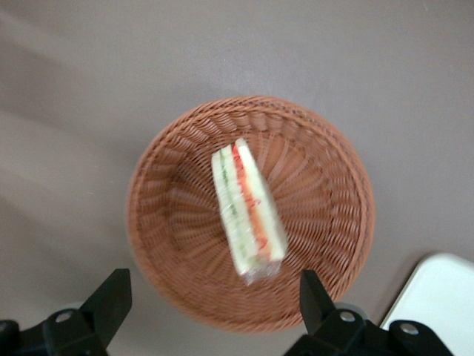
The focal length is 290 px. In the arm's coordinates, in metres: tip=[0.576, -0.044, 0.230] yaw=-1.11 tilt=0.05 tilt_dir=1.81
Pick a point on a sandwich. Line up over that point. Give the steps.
Sandwich: pixel (247, 215)
Spot straight below the gripper: (232, 213)
Offset right in the image: about 0.015 m
Offset up in the image: about -0.001 m
Image right, in the arm's axes = (cos(yaw), sin(yaw)) = (cos(-1.11), sin(-1.11)) = (0.445, -0.896)
Image up, in the arm's axes = (-sin(yaw), cos(yaw)) = (0.896, 0.445)
Move = offset right * image right + offset up * image up = 0.015 * (0.445, -0.896) + (-0.001) * (0.896, 0.445) = (0.006, -0.014) m
Target = tip + move = (0.576, -0.044) + (0.006, -0.014) = (0.582, -0.058) m
Distance to move = sqrt(0.006^2 + (-0.014)^2) = 0.015 m
Lined up already (within 0.02 m)? 0.015 < 0.02, so yes
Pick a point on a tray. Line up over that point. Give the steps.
Tray: pixel (436, 296)
Spot straight below the gripper: (232, 213)
Offset right in the image: about 0.279 m
Offset up in the image: about -0.148 m
Image right, in the arm's axes = (cos(yaw), sin(yaw)) = (cos(-1.11), sin(-1.11)) = (0.445, -0.896)
Image up, in the arm's axes = (-sin(yaw), cos(yaw)) = (0.896, 0.445)
Move = offset right * image right + offset up * image up = 0.279 * (0.445, -0.896) + (-0.148) * (0.896, 0.445) = (-0.008, -0.316) m
Target = tip + move = (0.576, -0.044) + (-0.008, -0.316) = (0.568, -0.360) m
Distance to move = sqrt((-0.008)^2 + (-0.316)^2) = 0.316 m
Lined up already (within 0.02 m)? 0.316 >= 0.02, so no
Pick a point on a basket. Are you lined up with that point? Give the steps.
Basket: pixel (170, 223)
Spot straight below the gripper: (232, 213)
Offset right in the image: about -0.089 m
Offset up in the image: about -0.037 m
Image right, in the arm's axes = (cos(yaw), sin(yaw)) = (cos(-1.11), sin(-1.11)) = (0.445, -0.896)
Image up, in the arm's axes = (-sin(yaw), cos(yaw)) = (0.896, 0.445)
Move = offset right * image right + offset up * image up = -0.089 * (0.445, -0.896) + (-0.037) * (0.896, 0.445) = (-0.073, 0.063) m
Target = tip + move = (0.576, -0.044) + (-0.073, 0.063) = (0.503, 0.019) m
Distance to move = sqrt((-0.073)^2 + 0.063^2) = 0.096 m
Lined up (within 0.02 m)? 0.096 >= 0.02, so no
